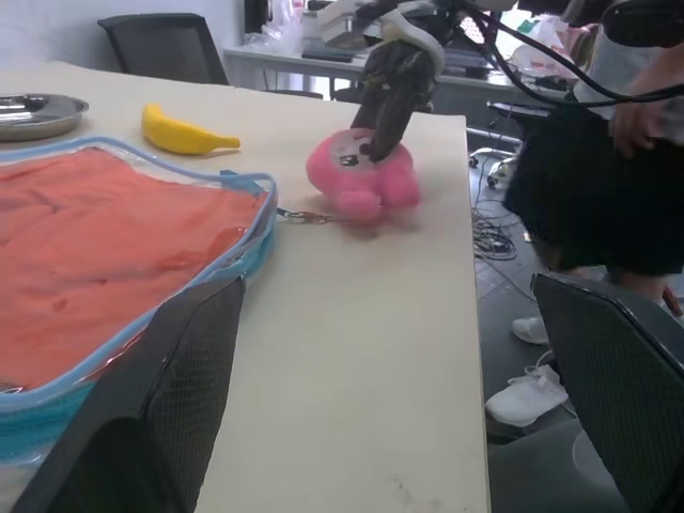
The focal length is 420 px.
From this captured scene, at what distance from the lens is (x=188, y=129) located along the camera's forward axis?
1.560 ft

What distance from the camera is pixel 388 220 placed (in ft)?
1.237

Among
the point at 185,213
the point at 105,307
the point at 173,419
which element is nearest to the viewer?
the point at 173,419

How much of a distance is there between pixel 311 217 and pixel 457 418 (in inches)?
8.27

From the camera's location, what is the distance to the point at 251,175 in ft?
1.267

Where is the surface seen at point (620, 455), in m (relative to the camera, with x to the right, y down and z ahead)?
(0.047, 0.033, 0.070)

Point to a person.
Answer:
[599,160]

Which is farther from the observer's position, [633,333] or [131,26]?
[131,26]

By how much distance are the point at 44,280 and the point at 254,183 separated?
0.181m

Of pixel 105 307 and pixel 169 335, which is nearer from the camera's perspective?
pixel 169 335

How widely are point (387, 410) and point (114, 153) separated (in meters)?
0.404

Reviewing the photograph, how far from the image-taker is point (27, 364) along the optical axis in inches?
7.63

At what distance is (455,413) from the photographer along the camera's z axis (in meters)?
0.215

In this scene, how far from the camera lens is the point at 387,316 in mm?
272

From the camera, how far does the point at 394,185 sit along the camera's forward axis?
359 mm

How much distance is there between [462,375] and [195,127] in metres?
0.400

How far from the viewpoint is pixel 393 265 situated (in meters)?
0.320

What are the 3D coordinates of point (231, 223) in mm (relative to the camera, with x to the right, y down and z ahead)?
(-82, -26, 313)
